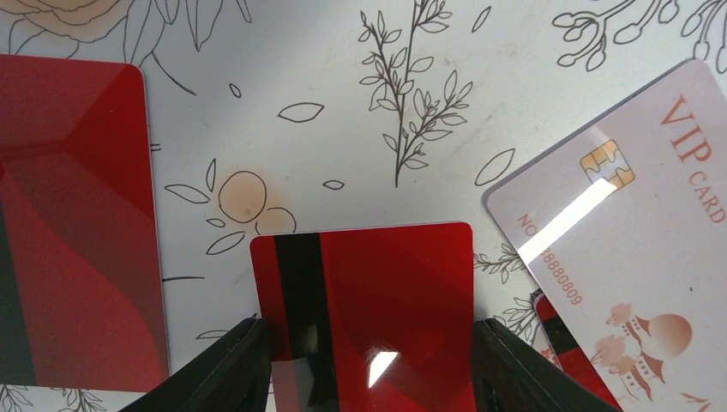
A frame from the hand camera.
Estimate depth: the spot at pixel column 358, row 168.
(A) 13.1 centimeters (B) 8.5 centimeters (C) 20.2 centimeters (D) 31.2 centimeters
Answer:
B
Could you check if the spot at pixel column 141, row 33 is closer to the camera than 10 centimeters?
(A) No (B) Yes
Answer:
B
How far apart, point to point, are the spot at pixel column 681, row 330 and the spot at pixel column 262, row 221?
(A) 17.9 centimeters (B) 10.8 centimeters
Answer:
B
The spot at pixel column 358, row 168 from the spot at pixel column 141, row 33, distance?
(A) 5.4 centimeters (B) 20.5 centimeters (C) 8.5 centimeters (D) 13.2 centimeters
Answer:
A
